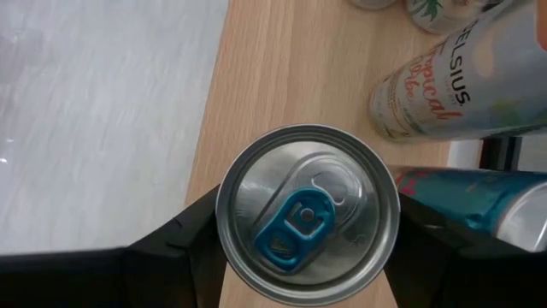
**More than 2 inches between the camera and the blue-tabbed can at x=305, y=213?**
yes

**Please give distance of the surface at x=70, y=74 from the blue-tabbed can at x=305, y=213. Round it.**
11 inches

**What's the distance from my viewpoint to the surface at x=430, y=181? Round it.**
6 inches

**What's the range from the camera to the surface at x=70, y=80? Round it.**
10 inches

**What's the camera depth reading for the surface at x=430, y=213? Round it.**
3 inches

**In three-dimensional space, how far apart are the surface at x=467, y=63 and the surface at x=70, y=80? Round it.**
12 inches

